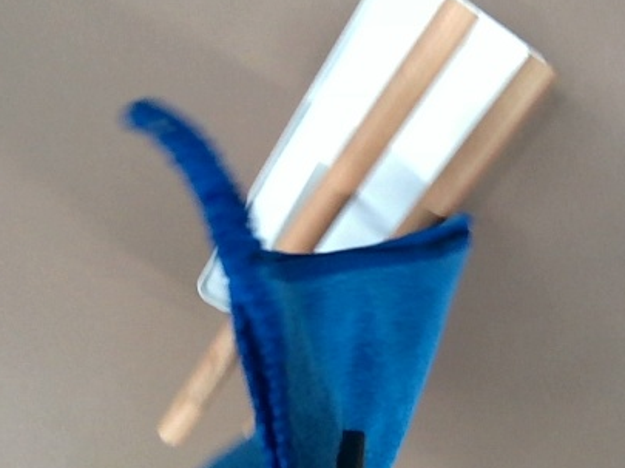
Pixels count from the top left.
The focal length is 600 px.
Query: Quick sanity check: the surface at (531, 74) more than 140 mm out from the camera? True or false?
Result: true
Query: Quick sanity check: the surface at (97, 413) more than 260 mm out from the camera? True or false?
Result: true
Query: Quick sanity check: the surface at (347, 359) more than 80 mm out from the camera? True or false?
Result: true
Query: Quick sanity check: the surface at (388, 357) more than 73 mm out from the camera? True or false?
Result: true
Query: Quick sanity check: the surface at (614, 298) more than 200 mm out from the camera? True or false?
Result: true
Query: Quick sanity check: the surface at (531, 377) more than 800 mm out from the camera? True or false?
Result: false
